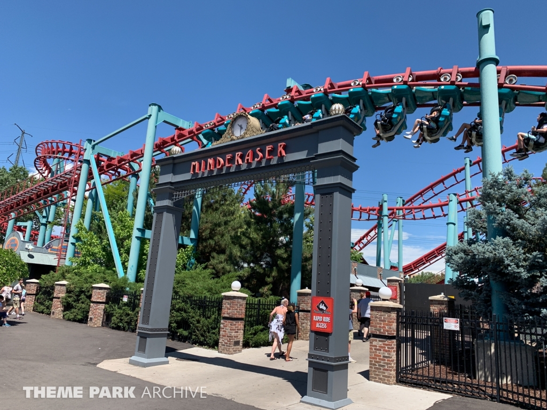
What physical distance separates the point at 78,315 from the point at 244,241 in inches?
323

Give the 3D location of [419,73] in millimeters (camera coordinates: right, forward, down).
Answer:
(5180, 13664, -4669)

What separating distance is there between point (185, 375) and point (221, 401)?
7.18 feet

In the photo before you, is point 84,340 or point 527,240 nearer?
point 527,240

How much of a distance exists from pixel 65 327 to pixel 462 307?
14735 millimetres

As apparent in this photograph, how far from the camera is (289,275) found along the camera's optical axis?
17047 mm

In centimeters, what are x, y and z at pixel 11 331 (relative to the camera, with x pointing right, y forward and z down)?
(-907, 1334, 439)

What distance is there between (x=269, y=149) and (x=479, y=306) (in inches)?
250

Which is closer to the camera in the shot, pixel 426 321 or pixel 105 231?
pixel 426 321

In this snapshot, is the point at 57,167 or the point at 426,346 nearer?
the point at 426,346

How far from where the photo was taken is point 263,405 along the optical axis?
20.9 feet

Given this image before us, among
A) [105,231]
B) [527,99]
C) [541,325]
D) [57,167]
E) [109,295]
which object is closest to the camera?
[541,325]

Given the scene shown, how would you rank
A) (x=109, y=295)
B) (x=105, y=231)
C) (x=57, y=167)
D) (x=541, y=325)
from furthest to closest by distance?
(x=57, y=167) > (x=105, y=231) > (x=109, y=295) > (x=541, y=325)

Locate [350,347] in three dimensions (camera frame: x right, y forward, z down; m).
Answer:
(2.38, 11.98, 4.44)

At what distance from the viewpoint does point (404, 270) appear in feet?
128

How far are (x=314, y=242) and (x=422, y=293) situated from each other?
18.6 meters

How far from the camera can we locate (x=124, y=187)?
34.2m

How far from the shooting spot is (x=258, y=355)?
11352 mm

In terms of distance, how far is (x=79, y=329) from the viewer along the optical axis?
15258 mm

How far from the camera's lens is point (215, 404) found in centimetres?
631

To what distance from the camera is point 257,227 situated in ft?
57.3

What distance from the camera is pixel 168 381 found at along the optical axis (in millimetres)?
7793

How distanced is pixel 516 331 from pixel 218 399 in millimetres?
5631
